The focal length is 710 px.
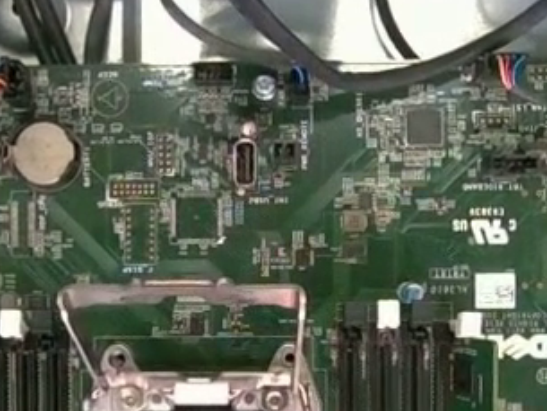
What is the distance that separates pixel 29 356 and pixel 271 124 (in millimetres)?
108

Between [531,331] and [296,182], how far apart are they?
0.294 feet

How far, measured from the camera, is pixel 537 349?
0.23 m

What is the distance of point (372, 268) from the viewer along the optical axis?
230mm

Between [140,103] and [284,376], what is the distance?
0.10 meters

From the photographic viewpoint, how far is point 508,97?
9.36 inches

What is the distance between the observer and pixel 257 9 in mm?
191

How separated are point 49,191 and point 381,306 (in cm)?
11.3

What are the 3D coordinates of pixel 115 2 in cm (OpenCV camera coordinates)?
(-5.5, -7.0, 25.7)

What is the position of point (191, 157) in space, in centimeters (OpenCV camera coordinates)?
(-2.7, -1.5, 23.5)

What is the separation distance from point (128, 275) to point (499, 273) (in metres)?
0.12

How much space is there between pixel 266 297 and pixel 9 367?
86 mm

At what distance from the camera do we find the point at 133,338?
22.6cm

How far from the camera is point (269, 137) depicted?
0.24 meters

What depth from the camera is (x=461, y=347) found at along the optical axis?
8.29 inches

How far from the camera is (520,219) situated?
233 millimetres

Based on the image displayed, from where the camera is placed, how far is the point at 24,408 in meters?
0.22

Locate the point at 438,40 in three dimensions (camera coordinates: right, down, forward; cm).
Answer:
(5.6, -5.5, 25.3)
